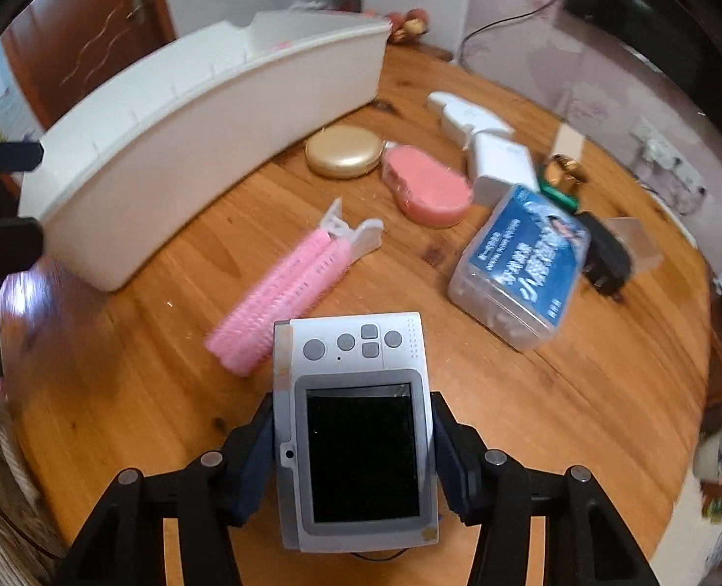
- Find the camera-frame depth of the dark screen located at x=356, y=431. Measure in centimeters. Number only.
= 9.1
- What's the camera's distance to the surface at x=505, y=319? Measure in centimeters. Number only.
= 12.7
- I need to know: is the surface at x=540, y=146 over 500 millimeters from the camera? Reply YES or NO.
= NO.
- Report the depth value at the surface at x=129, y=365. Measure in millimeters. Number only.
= 132
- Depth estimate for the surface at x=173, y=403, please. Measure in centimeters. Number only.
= 12.5
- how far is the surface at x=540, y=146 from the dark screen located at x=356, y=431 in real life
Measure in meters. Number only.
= 0.296
